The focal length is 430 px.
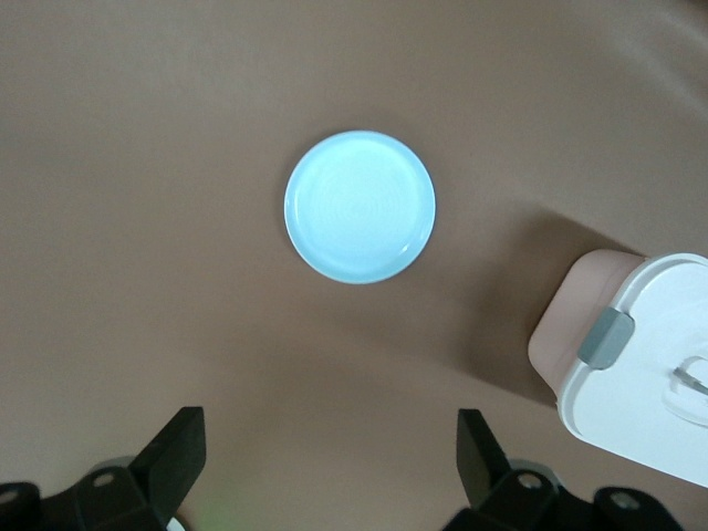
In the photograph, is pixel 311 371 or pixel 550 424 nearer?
pixel 311 371

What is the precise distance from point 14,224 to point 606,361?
0.696 metres

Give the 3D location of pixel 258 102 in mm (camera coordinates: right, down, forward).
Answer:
(-116, -196, 499)

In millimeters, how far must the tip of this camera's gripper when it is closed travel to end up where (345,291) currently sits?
408

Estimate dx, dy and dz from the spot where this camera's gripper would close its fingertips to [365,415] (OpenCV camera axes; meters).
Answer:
(0.022, 0.149, 0.458)

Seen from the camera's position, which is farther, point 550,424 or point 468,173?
point 550,424

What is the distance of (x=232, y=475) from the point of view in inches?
24.66

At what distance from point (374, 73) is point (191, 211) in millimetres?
276

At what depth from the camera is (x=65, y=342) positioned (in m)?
0.551

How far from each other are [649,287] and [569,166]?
0.633 feet

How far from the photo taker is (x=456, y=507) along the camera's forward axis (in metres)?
0.683

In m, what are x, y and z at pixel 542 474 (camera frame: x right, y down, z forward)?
(0.047, 0.052, 0.108)

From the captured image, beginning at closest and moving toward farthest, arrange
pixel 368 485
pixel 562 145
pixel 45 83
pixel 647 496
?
pixel 647 496 → pixel 45 83 → pixel 562 145 → pixel 368 485

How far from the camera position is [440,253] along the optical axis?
22.45 inches

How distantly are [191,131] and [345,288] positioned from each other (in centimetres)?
26.8

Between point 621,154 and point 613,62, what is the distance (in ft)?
0.373

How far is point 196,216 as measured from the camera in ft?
1.726

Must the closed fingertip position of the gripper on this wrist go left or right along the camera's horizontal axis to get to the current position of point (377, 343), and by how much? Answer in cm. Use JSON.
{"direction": "right", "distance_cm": 3.8}

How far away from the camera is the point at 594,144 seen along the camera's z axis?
1.810ft

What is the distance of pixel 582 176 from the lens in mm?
561

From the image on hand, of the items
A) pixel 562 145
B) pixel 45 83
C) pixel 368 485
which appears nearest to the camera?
pixel 45 83

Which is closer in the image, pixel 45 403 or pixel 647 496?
pixel 647 496

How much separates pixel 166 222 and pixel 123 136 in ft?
0.356

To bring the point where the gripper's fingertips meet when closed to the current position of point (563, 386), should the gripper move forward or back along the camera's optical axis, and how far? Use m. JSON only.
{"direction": "forward", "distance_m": 0.313}

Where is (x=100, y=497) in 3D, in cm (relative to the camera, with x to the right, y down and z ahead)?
(-5.9, 5.2, 9.7)

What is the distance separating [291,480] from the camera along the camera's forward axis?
639 millimetres

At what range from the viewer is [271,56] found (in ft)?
1.603
